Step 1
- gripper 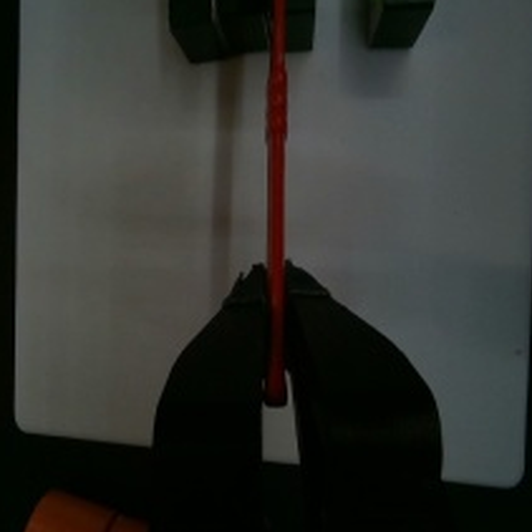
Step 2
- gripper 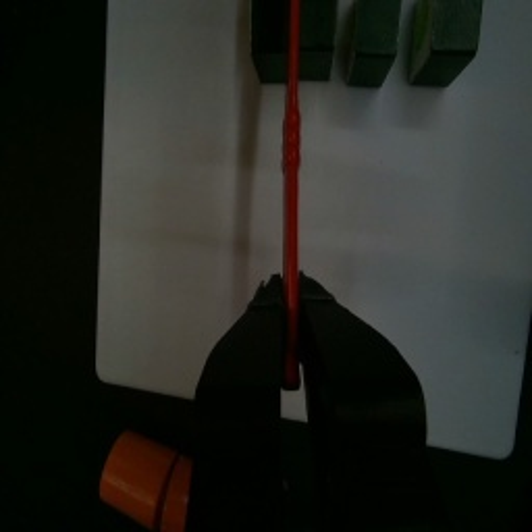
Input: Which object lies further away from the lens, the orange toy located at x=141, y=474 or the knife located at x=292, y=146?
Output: The orange toy.
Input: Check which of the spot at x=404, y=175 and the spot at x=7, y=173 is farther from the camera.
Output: The spot at x=7, y=173.
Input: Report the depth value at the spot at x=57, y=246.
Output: 21.5 centimeters.
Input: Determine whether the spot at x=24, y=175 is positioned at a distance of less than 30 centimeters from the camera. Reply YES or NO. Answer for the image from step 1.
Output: YES.
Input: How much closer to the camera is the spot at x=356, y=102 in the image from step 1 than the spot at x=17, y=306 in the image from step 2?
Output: 3.1 centimeters.
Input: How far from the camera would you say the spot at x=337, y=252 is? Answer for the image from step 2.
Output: 19.2 centimeters.
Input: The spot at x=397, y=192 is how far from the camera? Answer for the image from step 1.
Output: 19.2 centimeters.
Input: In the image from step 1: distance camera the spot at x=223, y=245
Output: 19.9 centimeters.
